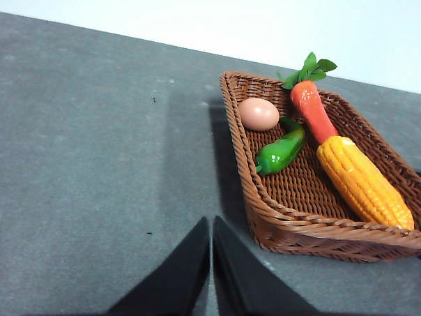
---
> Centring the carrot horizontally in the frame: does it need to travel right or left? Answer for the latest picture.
Left.
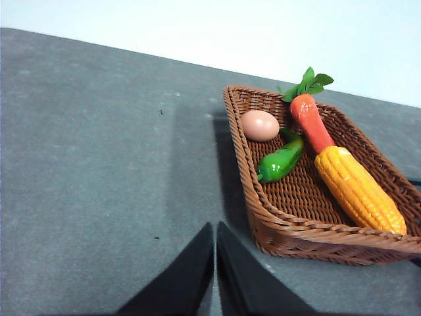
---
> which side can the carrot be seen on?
Right.
